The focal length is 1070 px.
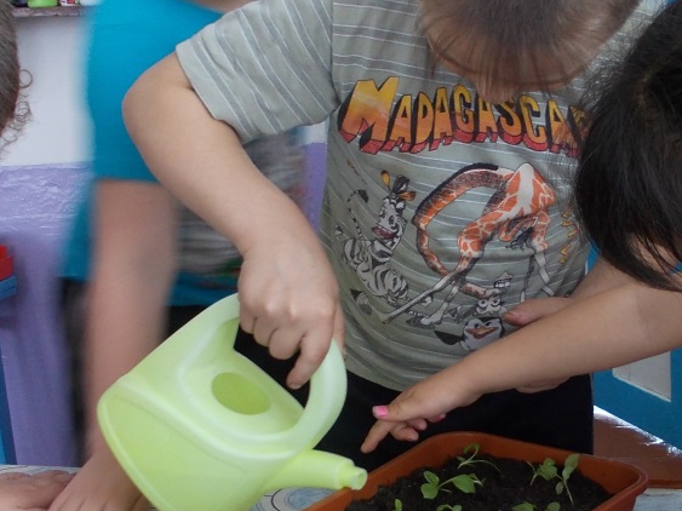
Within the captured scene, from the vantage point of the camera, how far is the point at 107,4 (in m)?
1.24

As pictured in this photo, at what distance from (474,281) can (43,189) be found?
203 centimetres

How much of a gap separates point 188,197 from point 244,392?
0.62 feet

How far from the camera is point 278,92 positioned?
1.05m

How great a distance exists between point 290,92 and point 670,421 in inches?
84.0

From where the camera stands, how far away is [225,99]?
103 cm

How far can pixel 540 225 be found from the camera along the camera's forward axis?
1.11 metres

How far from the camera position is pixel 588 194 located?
730 millimetres

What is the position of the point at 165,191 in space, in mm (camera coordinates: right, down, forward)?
(-196, -71, 1229)

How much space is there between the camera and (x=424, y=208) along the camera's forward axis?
109 cm

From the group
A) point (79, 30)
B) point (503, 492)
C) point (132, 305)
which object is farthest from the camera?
point (79, 30)

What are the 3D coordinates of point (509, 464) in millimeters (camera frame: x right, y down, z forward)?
(161, 199, 1009)

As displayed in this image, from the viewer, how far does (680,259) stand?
2.29 ft

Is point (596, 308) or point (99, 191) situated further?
point (99, 191)

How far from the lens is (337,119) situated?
1.11 m

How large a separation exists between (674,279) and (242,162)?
424mm

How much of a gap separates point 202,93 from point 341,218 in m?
0.25

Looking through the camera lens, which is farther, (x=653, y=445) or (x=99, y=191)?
(x=653, y=445)

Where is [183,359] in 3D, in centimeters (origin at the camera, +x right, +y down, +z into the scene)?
(-13, 8, 88)

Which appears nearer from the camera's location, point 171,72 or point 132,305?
point 171,72

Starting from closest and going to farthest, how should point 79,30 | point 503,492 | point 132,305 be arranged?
point 503,492 < point 132,305 < point 79,30

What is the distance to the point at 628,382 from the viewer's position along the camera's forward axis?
3.05m

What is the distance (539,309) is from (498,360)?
0.11 m
